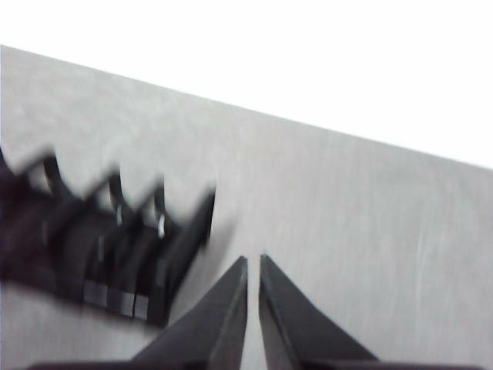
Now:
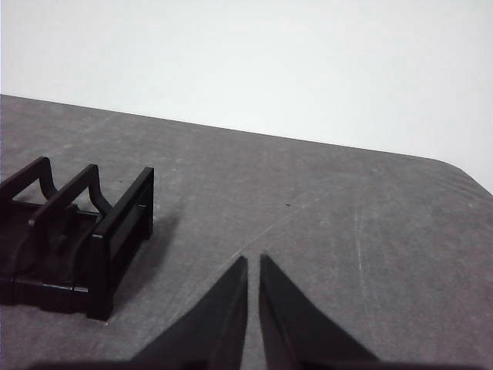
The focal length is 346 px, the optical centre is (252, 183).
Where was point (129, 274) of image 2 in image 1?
[186, 282]
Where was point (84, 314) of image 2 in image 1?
[143, 322]
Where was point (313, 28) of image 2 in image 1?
[399, 21]
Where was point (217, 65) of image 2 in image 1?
[288, 54]
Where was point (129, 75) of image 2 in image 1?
[198, 57]
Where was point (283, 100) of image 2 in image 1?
[354, 96]
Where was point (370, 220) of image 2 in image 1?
[437, 248]
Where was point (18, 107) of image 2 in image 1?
[93, 83]
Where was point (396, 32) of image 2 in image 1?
out of view
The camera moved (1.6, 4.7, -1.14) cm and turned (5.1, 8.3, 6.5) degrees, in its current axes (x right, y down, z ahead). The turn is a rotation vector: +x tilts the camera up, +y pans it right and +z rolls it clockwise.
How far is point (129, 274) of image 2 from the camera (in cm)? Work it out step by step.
Match in image 1: (186, 282)
Lens distortion: small
Without the rotation = (186, 282) rotated by (-5.1, -8.3, -6.5) degrees = (144, 331)
Disparity in y = 331 - 274 = 57 px
Pixels from centre = 331 - 183 = 148 px
Depth = (focal length · move down - pixels from centre · move ahead) / disparity = (346 · 4.7 - 148 · (-1.14)) / 57 = (1626.2 - (-168.72)) / 57 = 1794.92 / 57 = 31.5 cm
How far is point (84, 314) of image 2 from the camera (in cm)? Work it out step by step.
Match in image 1: (143, 322)
Lens distortion: small
Without the rotation = (143, 322) rotated by (-5.1, -8.3, -6.5) degrees = (99, 384)
Disparity in y = 384 - 314 = 70 px
Pixels from centre = 384 - 183 = 201 px
Depth = (focal length · move down - pixels from centre · move ahead) / disparity = (346 · 4.7 - 201 · (-1.14)) / 70 = (1626.2 - (-229.14)) / 70 = 1855.34 / 70 = 26.5 cm
